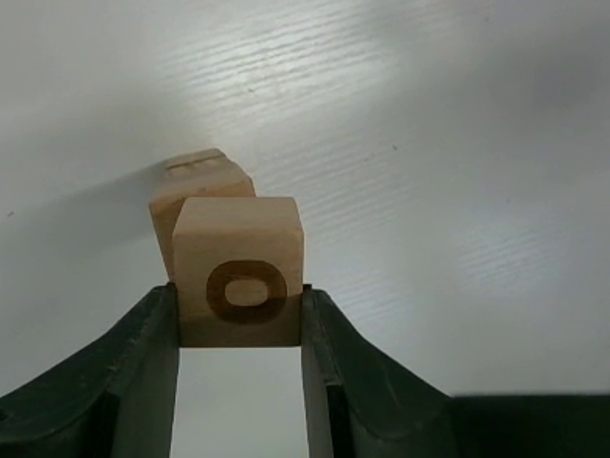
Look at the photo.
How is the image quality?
The image is somewhat soft and grainy, with bright reflections on the surface.

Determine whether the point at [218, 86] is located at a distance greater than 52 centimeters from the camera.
No

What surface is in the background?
A plain whitish surface

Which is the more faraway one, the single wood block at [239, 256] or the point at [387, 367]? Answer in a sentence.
The single wood block at [239, 256], it's more distant.

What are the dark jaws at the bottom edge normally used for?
They are used for gripping and holding objects.

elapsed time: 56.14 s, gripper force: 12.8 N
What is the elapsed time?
The elapsed time is 56.14 s.

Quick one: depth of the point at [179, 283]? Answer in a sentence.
I'd say 13.9 centimeters.

